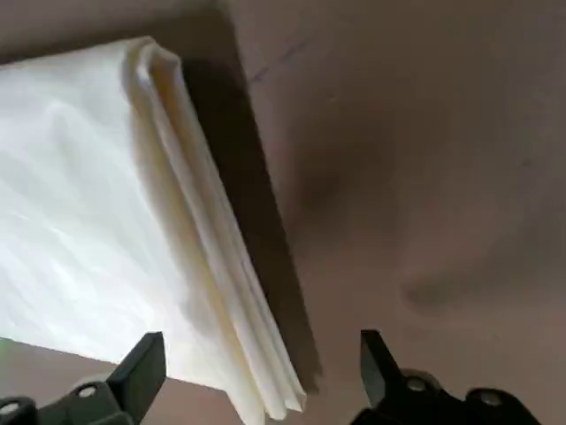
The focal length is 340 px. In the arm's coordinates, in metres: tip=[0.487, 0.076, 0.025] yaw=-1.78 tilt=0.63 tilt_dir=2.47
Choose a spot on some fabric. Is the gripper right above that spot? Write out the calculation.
Fabric: at (122, 247)
Going straight down, the gripper lands at: (282, 291)
Offset right in the image ≈ -0.075 m
Offset up in the image ≈ 0.026 m
Image right, in the arm's axes = (cos(yaw), sin(yaw)) = (cos(-1.78), sin(-1.78)) = (-0.208, -0.978)
Image up, in the arm's axes = (-sin(yaw), cos(yaw)) = (0.978, -0.208)
Move = offset right × image right + offset up × image up = -0.075 × (-0.208, -0.978) + 0.026 × (0.978, -0.208) = (0.041, 0.068) m
Target = tip + move = (0.487, 0.076) + (0.041, 0.068) = (0.528, 0.144) m
Distance to move = √(0.041² + 0.068²) = 0.079 m
Lined up (within 0.02 m)? 0.079 ≥ 0.02, so no
